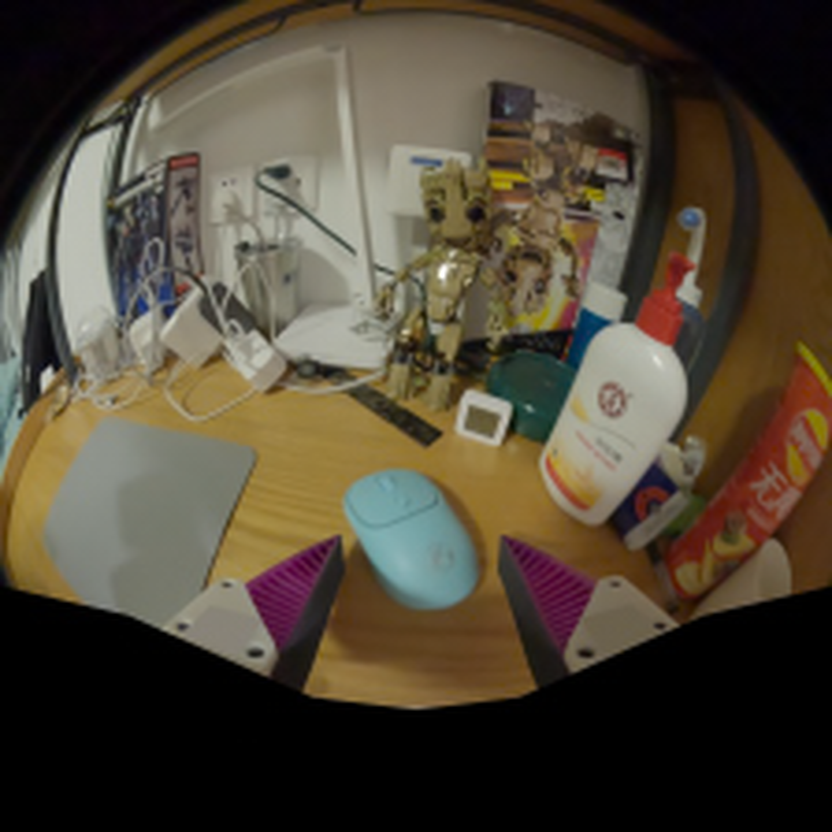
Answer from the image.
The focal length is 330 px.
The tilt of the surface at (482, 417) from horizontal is 84 deg.
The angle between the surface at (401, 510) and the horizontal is 8 deg.
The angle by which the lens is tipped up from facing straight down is 50 deg.
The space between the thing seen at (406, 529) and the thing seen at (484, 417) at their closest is 8cm.
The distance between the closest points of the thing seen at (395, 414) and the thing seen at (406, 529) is 6cm.
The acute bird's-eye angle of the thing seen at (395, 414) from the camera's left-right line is 42 deg.
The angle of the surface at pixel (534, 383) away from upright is 89 deg.
